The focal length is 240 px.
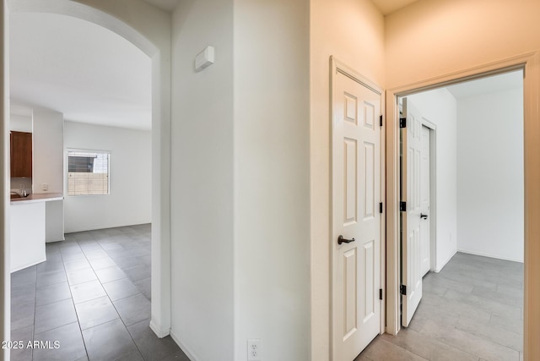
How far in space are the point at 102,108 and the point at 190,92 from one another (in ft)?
13.1

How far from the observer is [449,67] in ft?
5.92

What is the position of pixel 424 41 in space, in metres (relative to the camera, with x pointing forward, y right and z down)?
(1.92, 1.22, -1.10)

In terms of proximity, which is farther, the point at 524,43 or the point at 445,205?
the point at 445,205

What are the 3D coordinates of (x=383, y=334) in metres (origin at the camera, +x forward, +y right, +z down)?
(2.11, 0.98, 1.33)

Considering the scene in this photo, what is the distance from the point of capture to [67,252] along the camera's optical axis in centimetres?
445

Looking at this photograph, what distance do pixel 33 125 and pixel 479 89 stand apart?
8.01 m

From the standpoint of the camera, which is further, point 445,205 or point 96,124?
point 96,124

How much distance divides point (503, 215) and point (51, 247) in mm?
8075

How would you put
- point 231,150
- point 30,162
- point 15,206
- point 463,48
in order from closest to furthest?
point 231,150, point 463,48, point 15,206, point 30,162

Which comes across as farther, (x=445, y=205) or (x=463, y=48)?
(x=445, y=205)

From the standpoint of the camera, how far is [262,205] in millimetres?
1468

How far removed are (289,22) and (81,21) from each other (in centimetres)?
196

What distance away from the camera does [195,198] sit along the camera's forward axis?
5.82 feet

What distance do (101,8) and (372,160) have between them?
2.25m

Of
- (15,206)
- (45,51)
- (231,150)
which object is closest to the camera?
(231,150)

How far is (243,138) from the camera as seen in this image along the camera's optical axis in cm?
143

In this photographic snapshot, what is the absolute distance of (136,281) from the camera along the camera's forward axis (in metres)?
3.23

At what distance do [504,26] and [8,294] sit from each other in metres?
3.31

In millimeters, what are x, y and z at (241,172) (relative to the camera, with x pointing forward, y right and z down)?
(1427, -165, -49)

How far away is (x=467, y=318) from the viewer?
91.5 inches

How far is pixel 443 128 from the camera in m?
3.71

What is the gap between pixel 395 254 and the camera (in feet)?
6.89
